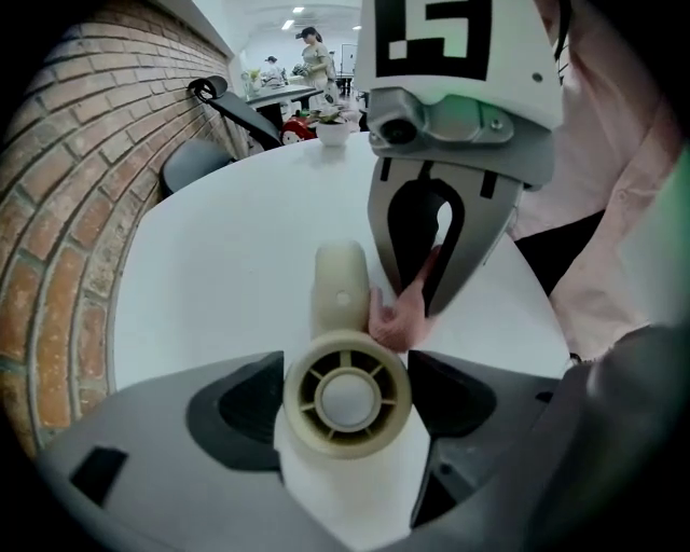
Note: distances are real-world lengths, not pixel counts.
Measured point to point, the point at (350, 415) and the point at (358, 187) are 22.7cm apart.
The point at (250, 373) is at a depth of 5.7cm.
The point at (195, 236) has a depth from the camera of 16.4cm.
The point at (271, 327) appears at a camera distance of 12.2cm.
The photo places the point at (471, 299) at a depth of 13.3cm.
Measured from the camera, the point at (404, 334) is 8.3cm away.
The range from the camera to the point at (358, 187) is 19.7cm.
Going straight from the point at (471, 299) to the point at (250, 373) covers 18.1cm.
